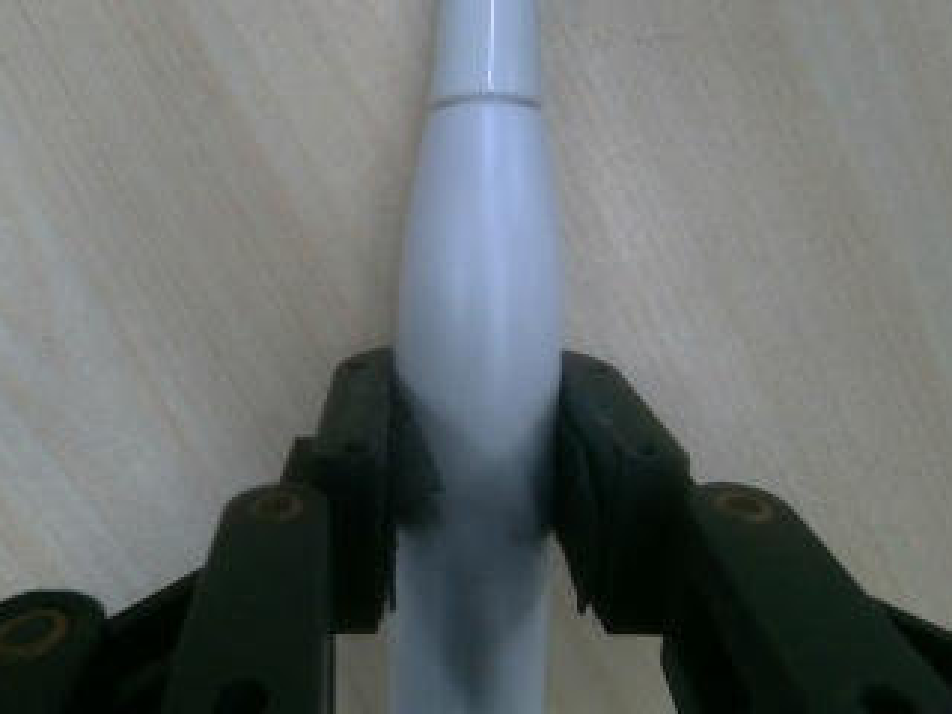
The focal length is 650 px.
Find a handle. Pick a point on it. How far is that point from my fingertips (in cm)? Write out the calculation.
Where the fingertips would meet: pixel (460, 394), depth ~ 11.2 cm
Handle: pixel (480, 284), depth ~ 7.9 cm
Forward = object depth - fingertip depth = 7.9 - 11.2 = -3.3 cm
Right of the fingertips ~ 0.0 cm
Down from the fingertips ~ -1.5 cm
Total distance = sqrt(forward**2 + right**2 + down**2) = sqrt((-3.3)**2 + 0.0**2 + (-1.5)**2) = 3.6 cm
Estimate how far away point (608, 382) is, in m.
0.08
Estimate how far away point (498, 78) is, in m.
0.08
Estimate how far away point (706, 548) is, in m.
0.06
